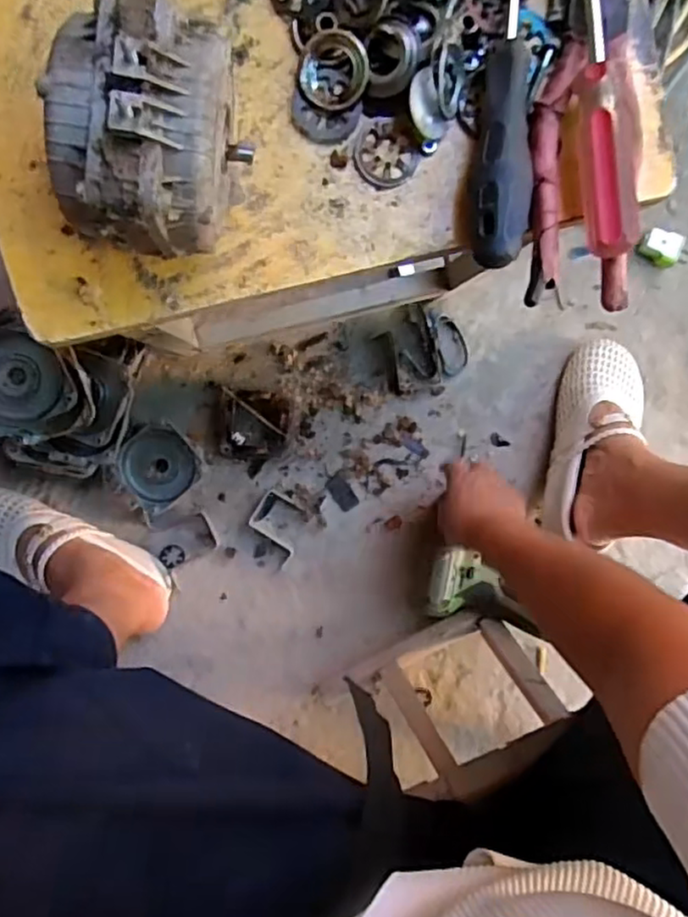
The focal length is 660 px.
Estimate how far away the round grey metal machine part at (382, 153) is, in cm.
32.2
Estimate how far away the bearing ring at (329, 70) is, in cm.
31.0
